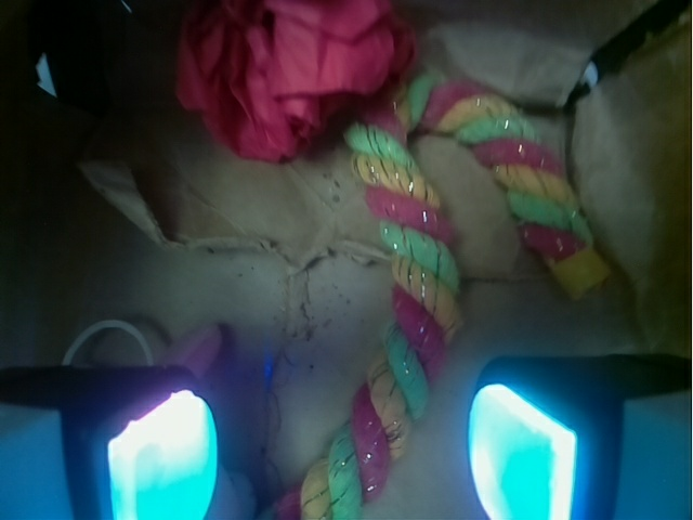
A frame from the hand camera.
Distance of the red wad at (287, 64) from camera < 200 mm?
yes
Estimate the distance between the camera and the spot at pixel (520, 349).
110 mm
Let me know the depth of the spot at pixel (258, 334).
115 mm
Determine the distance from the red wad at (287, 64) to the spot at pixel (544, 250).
90 mm
